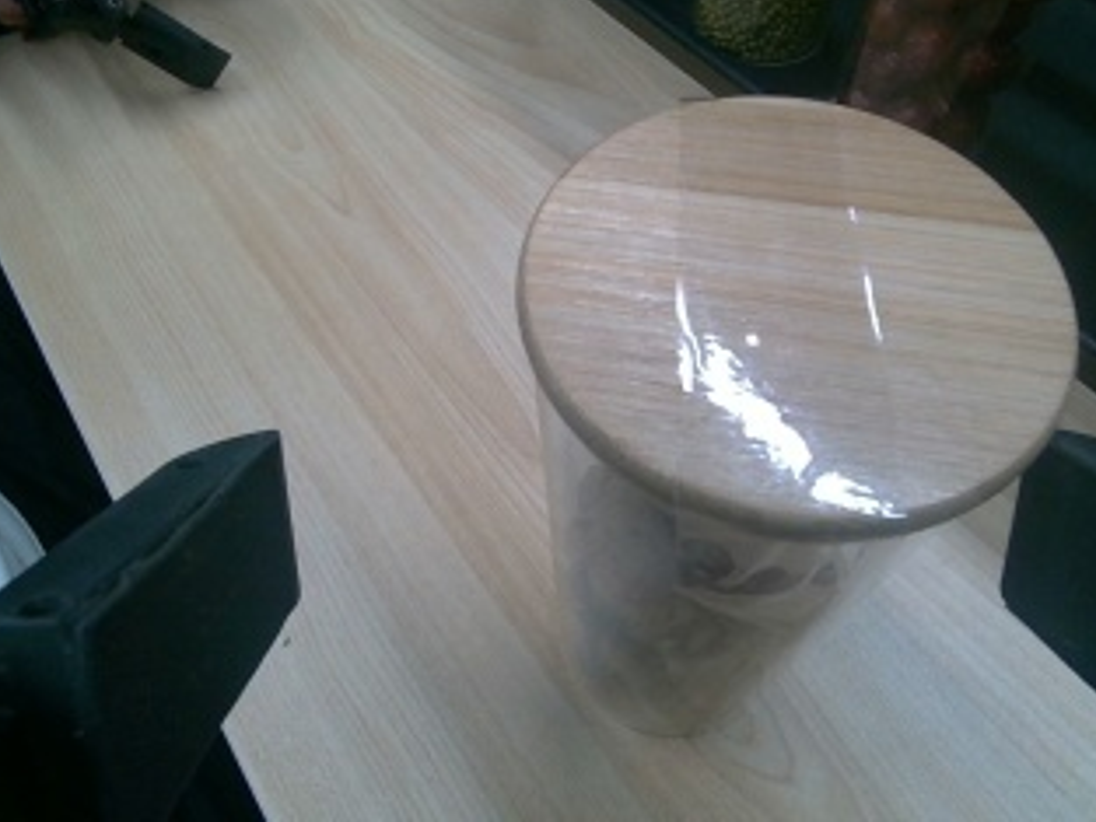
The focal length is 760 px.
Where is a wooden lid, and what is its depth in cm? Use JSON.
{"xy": [800, 313], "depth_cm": 9.8}
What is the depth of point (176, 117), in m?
0.36
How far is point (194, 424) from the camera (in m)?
0.27
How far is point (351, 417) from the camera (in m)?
0.27
